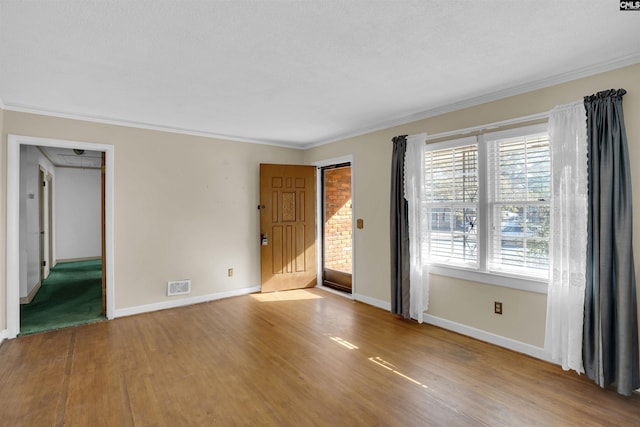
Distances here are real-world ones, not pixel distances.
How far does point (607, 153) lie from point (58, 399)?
454cm

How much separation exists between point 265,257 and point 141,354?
2.47m

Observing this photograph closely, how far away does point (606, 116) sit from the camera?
2594mm

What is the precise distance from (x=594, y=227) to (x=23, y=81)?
4.95m

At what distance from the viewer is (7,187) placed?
3.58 meters

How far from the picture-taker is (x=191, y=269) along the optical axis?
4.90 meters

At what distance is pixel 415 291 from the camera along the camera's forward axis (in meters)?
4.02

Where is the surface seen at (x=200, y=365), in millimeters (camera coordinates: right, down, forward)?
(-1073, 1364, 3010)

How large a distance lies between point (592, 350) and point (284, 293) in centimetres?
393

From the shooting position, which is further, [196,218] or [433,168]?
[196,218]

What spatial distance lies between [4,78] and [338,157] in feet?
12.8

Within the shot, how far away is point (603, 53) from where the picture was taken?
2.49 m

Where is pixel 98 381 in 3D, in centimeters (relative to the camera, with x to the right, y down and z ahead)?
(-181, 137, 274)

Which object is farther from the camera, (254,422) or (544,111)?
(544,111)

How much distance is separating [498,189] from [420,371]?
192cm

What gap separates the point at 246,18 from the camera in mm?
1987

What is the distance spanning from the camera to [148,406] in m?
2.39

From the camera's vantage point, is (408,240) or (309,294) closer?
(408,240)

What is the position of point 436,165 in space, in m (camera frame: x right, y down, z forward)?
(1.37, -0.57, 3.95)

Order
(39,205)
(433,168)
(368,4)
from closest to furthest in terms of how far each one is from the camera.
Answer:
1. (368,4)
2. (433,168)
3. (39,205)

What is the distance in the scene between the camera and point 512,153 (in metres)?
3.27

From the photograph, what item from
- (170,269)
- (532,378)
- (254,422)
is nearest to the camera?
(254,422)

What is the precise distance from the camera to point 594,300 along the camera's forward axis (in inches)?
104
